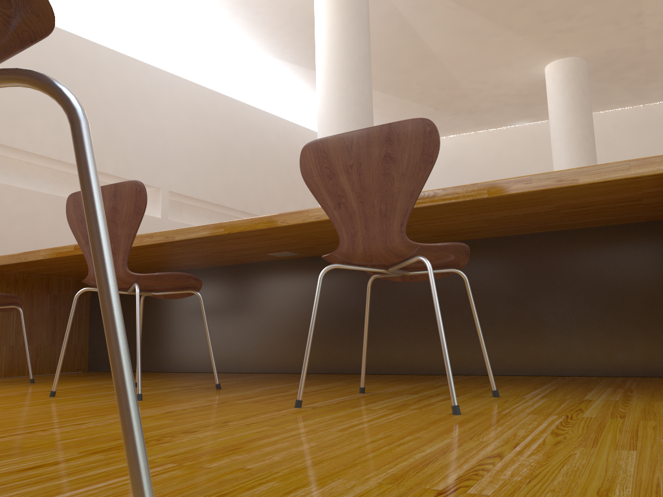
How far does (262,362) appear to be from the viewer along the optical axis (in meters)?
2.85

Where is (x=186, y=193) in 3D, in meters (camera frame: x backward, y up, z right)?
(-5.21, 0.50, -1.32)

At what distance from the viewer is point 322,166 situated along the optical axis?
1.50 meters

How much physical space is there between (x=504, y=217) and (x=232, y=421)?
1.17m

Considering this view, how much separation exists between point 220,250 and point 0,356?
146 centimetres

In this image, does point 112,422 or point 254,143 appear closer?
point 112,422

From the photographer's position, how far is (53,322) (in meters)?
3.31

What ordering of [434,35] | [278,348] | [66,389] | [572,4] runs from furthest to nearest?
[434,35], [572,4], [278,348], [66,389]

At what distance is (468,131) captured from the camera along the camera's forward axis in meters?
8.22

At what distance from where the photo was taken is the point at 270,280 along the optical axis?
2.89m

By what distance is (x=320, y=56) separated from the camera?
4326 millimetres

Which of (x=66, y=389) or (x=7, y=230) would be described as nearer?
(x=66, y=389)

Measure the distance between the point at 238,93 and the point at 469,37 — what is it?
2479mm

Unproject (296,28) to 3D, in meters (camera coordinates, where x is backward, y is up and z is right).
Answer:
(-5.44, 2.09, -0.33)

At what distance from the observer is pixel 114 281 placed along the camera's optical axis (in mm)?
362

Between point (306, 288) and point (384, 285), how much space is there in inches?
16.2

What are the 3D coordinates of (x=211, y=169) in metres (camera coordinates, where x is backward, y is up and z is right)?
(-5.55, 0.77, -1.16)

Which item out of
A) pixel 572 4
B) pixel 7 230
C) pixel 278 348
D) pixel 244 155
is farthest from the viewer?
pixel 244 155

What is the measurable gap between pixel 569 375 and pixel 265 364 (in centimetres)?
141

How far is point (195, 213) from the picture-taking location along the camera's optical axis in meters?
5.62

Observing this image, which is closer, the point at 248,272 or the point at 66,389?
the point at 66,389

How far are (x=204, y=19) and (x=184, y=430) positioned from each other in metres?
4.87

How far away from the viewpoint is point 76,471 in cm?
80
